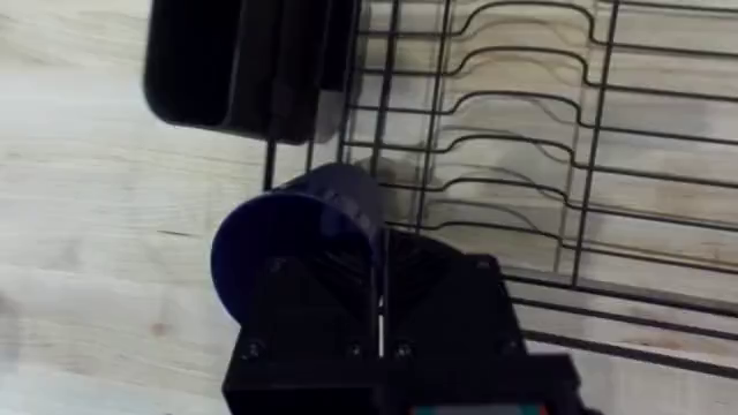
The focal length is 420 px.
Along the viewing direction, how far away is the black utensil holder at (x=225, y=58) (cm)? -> 26.5 cm
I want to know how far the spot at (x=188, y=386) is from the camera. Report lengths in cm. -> 35.9 cm
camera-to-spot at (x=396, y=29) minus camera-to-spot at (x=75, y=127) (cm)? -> -5.3 cm
